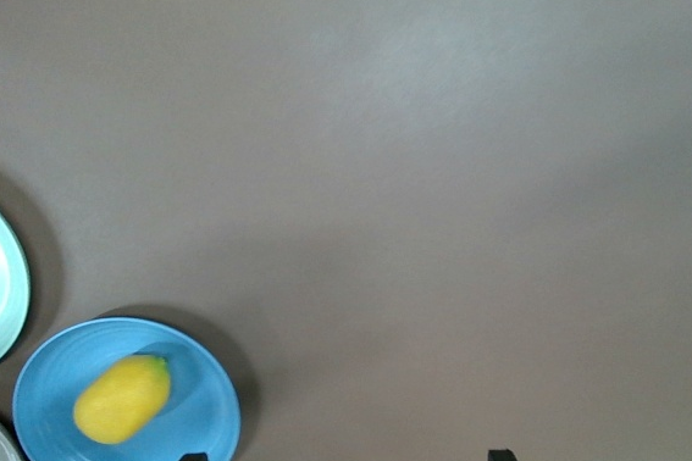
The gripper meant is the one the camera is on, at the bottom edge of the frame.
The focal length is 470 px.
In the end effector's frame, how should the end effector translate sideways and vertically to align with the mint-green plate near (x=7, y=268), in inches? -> Aligning the claw with the mint-green plate near (x=7, y=268) in the gripper's own frame takes 11.9 in to the left and 1.9 in up.
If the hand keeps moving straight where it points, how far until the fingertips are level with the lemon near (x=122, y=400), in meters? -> For the fingertips to be even with the lemon near (x=122, y=400), the arm must advance 0.218 m.
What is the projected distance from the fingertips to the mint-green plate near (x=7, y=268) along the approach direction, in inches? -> The axial distance from the jaws to the mint-green plate near (x=7, y=268) is 9.4 in.
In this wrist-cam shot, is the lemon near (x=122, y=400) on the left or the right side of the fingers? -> To line up with the lemon near (x=122, y=400), the gripper must shift left.
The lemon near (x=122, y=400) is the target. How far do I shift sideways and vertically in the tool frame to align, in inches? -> In the gripper frame, pointing the fingers straight at the lemon near (x=122, y=400) calls for a shift of 7.9 in to the left and 2.4 in down.
